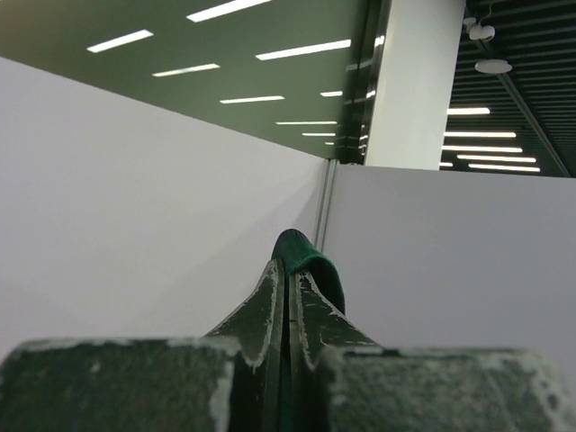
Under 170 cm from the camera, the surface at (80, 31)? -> yes
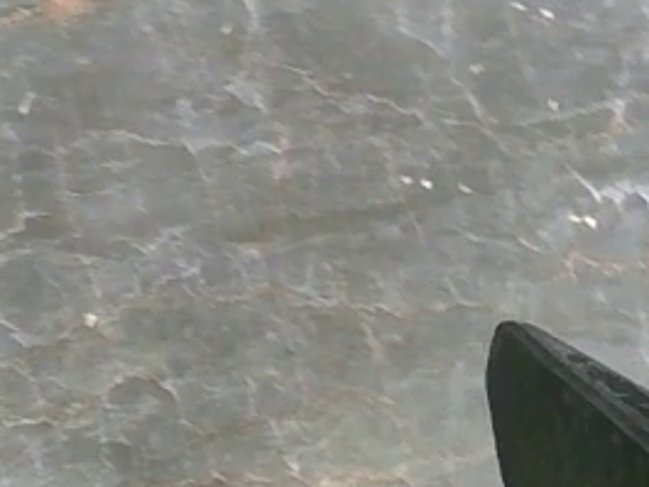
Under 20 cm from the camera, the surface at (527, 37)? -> no
